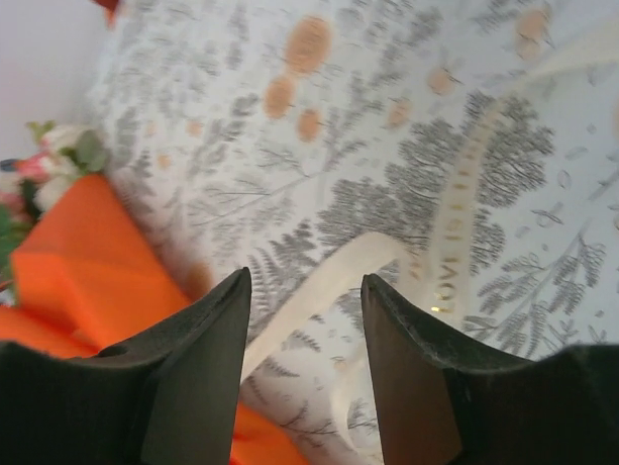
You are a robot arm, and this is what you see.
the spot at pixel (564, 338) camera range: 17.9 cm
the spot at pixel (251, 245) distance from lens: 31.0 cm
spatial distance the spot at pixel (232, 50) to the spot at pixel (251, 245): 16.1 cm
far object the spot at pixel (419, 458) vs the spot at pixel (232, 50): The spot at pixel (232, 50)
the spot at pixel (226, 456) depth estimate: 10.9 cm
